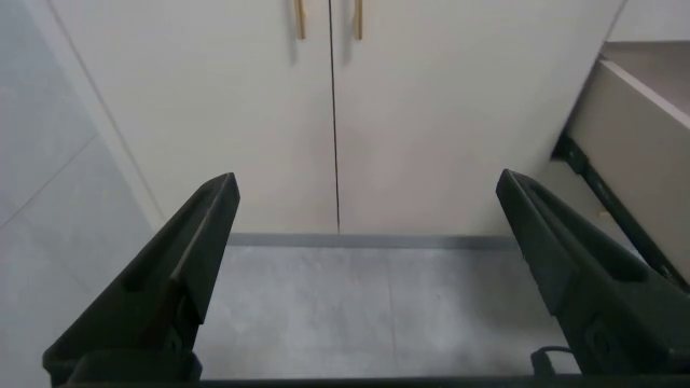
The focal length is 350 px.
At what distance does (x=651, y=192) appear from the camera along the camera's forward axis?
477mm

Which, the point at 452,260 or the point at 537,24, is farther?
the point at 452,260

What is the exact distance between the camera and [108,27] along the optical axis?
0.533m

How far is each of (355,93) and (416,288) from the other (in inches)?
20.45

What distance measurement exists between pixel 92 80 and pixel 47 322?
0.408 m

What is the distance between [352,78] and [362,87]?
0.025 metres

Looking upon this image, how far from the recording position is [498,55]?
55.6cm

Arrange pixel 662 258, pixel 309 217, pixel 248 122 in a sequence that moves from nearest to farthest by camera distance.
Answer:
pixel 662 258 → pixel 248 122 → pixel 309 217

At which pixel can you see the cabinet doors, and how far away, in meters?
[432, 108], 0.625 meters

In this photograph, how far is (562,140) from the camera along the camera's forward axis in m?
0.669

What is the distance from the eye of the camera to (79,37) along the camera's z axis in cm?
54.4

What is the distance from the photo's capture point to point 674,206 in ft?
1.453

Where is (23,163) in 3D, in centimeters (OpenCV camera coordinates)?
(-48.3, -5.3, 51.8)

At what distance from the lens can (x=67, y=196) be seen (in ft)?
1.963

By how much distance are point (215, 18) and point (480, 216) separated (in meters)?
0.664

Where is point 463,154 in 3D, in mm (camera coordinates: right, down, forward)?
(233, -87, 694)

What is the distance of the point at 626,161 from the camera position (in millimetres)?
518

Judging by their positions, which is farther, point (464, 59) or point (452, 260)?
point (452, 260)
